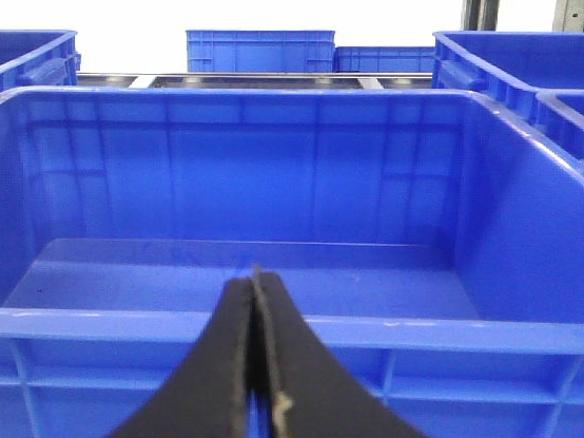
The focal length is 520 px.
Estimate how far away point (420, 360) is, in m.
0.192
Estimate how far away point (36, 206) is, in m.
0.505
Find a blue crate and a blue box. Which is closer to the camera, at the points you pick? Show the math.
Blue crate: at (215, 50), depth ≈ 151.2 cm
Blue box: at (365, 58), depth ≈ 184.1 cm
Compare the depths: 151.2 < 184.1
Closer to the camera: blue crate
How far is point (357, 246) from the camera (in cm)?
52.5
